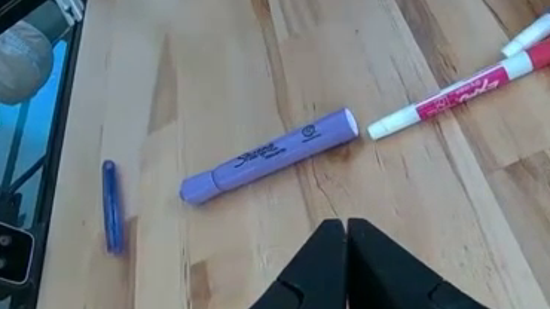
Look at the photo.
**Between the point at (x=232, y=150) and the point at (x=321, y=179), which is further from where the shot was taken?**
point at (x=232, y=150)

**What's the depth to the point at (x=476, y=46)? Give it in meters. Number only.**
0.264

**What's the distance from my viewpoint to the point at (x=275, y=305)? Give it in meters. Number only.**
0.066

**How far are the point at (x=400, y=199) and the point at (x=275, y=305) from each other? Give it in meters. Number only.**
0.189

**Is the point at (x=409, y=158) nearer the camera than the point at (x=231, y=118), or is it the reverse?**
point at (x=409, y=158)

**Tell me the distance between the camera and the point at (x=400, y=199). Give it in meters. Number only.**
0.244

